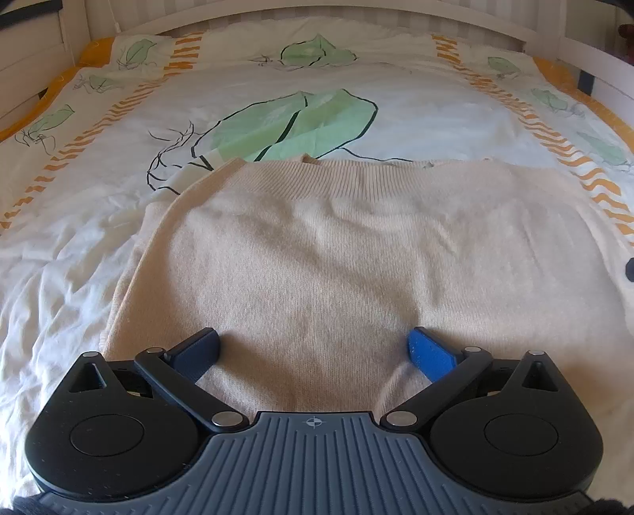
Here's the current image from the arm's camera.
Q: pixel (373, 288) vs pixel (179, 148), which is further away
A: pixel (179, 148)
Q: How far does pixel (68, 339) lie from the point of view of this shot, in metres? No need to be exact. Digits only.
A: 0.14
Q: Compare the depth of pixel (510, 212) and pixel (374, 388); which is closer to the camera?
A: pixel (374, 388)
Q: How much is the distance from pixel (373, 288) to pixel (510, 212), in metres? No need to be exact. Digits only.
A: 0.12
